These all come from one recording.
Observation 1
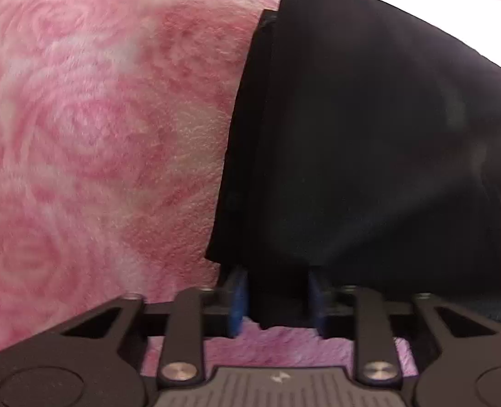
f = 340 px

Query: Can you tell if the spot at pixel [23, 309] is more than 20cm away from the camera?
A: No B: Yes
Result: A: No
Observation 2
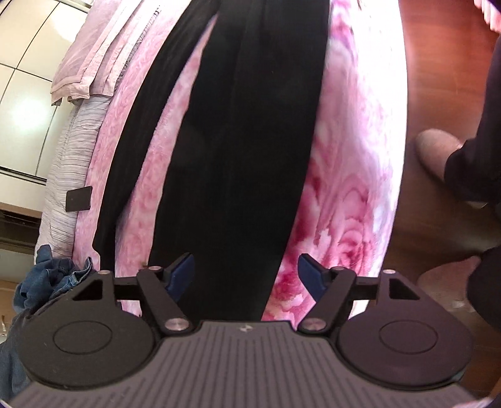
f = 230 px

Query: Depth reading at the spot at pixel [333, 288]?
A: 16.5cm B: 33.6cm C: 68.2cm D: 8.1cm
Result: D: 8.1cm
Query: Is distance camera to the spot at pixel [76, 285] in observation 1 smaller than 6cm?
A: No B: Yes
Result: A: No
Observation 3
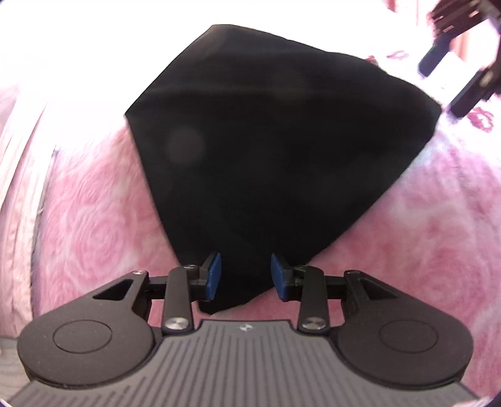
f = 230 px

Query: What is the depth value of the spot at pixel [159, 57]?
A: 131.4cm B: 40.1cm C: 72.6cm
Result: B: 40.1cm
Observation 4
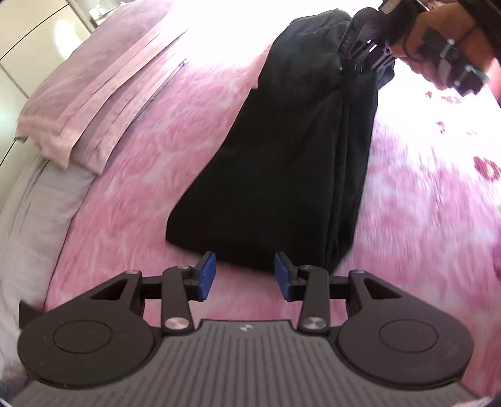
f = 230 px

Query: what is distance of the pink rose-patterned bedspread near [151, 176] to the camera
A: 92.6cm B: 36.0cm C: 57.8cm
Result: B: 36.0cm
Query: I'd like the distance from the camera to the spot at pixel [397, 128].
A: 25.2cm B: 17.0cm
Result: A: 25.2cm
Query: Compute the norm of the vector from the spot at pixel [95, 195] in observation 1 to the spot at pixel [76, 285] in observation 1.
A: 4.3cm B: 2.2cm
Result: A: 4.3cm
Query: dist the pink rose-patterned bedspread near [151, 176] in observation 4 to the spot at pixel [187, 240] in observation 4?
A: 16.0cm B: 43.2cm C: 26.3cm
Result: A: 16.0cm
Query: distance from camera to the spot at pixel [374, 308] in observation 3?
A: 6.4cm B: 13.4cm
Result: A: 6.4cm
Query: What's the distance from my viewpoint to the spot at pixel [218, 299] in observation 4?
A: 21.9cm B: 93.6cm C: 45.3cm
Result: A: 21.9cm
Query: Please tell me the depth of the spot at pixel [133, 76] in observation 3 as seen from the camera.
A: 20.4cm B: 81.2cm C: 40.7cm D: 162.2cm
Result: C: 40.7cm
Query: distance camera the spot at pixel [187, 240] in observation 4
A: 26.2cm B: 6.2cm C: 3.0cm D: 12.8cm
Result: A: 26.2cm
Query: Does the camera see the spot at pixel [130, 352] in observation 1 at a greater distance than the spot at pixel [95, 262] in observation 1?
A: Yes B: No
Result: B: No
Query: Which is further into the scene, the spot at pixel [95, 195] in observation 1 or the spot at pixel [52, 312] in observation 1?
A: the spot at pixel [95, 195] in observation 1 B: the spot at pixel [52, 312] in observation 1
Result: A: the spot at pixel [95, 195] in observation 1
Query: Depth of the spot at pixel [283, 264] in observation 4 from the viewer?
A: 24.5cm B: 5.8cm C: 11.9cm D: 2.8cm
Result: C: 11.9cm
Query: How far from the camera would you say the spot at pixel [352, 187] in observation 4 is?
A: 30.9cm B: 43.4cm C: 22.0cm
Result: C: 22.0cm
